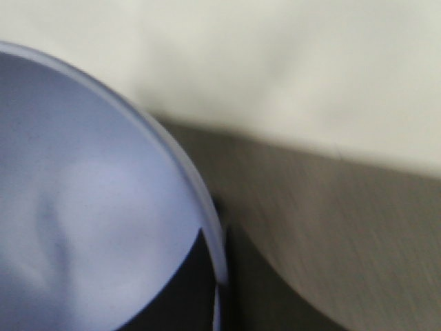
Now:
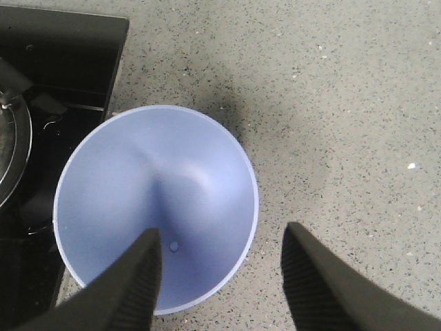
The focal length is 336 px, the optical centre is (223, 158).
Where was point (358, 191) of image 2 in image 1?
out of view
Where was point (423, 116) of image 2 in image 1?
out of view
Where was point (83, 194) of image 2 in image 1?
out of view
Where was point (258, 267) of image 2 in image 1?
out of view
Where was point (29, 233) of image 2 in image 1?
out of view
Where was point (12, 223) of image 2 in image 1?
out of view
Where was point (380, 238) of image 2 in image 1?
out of view
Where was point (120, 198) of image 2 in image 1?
out of view
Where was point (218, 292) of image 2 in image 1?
out of view
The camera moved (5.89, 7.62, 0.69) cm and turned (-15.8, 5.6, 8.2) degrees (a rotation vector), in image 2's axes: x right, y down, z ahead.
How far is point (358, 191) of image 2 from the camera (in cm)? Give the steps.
In image 1: out of view, so can't triangulate
Depth ≈ 30.4 cm
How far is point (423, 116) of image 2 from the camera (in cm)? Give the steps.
In image 1: out of view, so can't triangulate
Depth ≈ 31.7 cm
